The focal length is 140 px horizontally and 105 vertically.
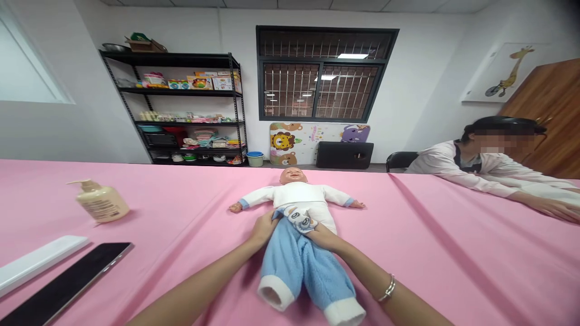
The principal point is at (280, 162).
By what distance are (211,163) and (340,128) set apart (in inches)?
89.61

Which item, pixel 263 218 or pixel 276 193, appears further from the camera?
pixel 276 193

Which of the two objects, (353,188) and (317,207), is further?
(353,188)

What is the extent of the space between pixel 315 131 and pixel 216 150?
5.402 ft

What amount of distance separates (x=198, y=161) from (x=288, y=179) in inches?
94.61

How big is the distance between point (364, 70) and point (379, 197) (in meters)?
2.479

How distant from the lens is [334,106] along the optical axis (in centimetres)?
240.5

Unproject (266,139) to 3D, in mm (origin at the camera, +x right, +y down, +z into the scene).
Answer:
(-222, -496, 2303)

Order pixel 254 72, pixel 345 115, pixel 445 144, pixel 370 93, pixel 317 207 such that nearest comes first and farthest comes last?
pixel 317 207 → pixel 445 144 → pixel 254 72 → pixel 370 93 → pixel 345 115

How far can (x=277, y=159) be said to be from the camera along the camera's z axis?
93.03 inches

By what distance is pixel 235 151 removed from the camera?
2274 mm

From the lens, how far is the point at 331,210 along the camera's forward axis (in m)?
0.505

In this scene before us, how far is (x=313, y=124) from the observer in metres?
2.295

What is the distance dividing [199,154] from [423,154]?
8.998 ft

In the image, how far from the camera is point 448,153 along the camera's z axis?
895 mm

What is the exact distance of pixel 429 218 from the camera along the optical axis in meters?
0.459

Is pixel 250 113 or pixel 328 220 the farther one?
pixel 250 113

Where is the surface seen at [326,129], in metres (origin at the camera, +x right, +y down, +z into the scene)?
(0.750, -0.711, 2.355)

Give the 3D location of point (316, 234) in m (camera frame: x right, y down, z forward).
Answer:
(0.076, 0.205, 0.308)

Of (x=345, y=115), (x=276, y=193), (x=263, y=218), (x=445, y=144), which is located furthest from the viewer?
(x=345, y=115)

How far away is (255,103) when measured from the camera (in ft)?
6.839

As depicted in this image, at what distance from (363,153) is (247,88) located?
227.3 cm

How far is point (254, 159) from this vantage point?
89.59 inches
